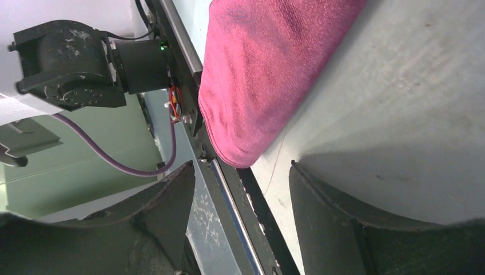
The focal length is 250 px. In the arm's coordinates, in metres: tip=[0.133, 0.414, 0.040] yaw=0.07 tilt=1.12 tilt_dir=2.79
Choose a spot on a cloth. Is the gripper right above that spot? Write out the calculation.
Cloth: at (275, 38)
Going straight down, the gripper lands at: (282, 153)
Offset right in the picture ~ 0.011 m (as if seen from straight overhead; perspective puts the point's pixel left of the landing spot)
Offset up in the picture ~ 0.072 m
Picture right, in the arm's axes = (cos(yaw), sin(yaw)) = (cos(0.07), sin(0.07)) = (0.998, 0.070)
Picture up, in the arm's axes = (-sin(yaw), cos(yaw)) = (-0.070, 0.998)
Move = offset right * picture right + offset up * picture up = 0.011 * (0.998, 0.070) + 0.072 * (-0.070, 0.998) = (0.006, 0.073) m
New position = tip + move = (0.133, 0.414) + (0.006, 0.073) = (0.139, 0.487) m
Distance to move = sqrt(0.006**2 + 0.073**2) = 0.073 m
Lined up (within 0.02 m)? 0.073 >= 0.02, so no
